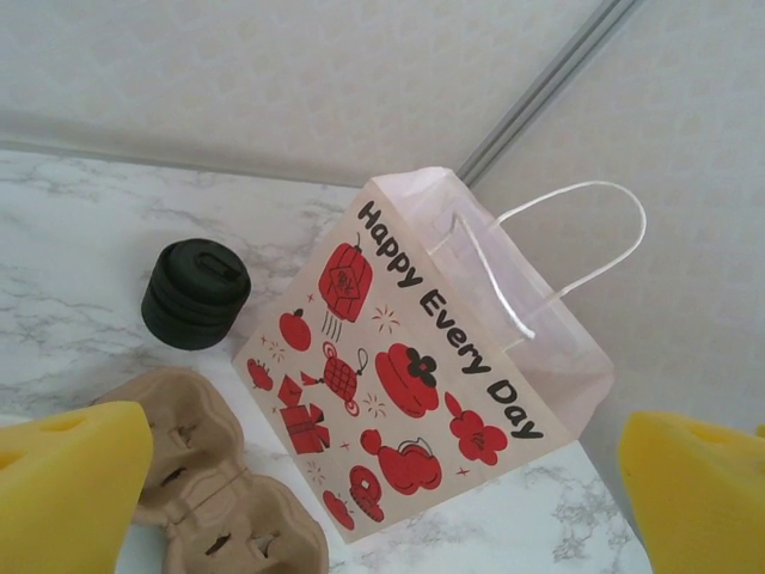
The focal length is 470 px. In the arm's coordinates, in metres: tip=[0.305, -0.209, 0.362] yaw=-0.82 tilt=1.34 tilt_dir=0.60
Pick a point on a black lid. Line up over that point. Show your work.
Black lid: pixel (197, 292)
Where the gripper would land: below the picture
Gap right in the picture: about -0.034 m
Gap up in the picture: about 0.238 m
Picture right, in the arm's axes = (cos(yaw), sin(yaw)) = (cos(-0.82), sin(-0.82)) = (0.682, -0.731)
Picture up, in the arm's axes = (-sin(yaw), cos(yaw)) = (0.731, 0.682)
Move = gap right * picture right + gap up * picture up = -0.034 * (0.682, -0.731) + 0.238 * (0.731, 0.682) = (0.151, 0.187) m
Goal = tip + move = (0.305, -0.209) + (0.151, 0.187) = (0.456, -0.022) m
Distance to move = sqrt(0.151^2 + 0.187^2) = 0.240 m
Lined up before moving (within 0.02 m)? 0.240 >= 0.02, so no
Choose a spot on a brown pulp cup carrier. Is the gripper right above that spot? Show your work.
Brown pulp cup carrier: pixel (232, 520)
Where the gripper would land: below the picture
Gap right in the picture: about 0.054 m
Gap up in the picture: about 0.075 m
Picture right, in the arm's axes = (cos(yaw), sin(yaw)) = (cos(-0.82), sin(-0.82)) = (0.682, -0.731)
Picture up, in the arm's axes = (-sin(yaw), cos(yaw)) = (0.731, 0.682)
Move = gap right * picture right + gap up * picture up = 0.054 * (0.682, -0.731) + 0.075 * (0.731, 0.682) = (0.092, 0.012) m
Goal = tip + move = (0.305, -0.209) + (0.092, 0.012) = (0.397, -0.197) m
Distance to move = sqrt(0.092^2 + 0.012^2) = 0.093 m
Lined up (within 0.02 m)? 0.093 >= 0.02, so no
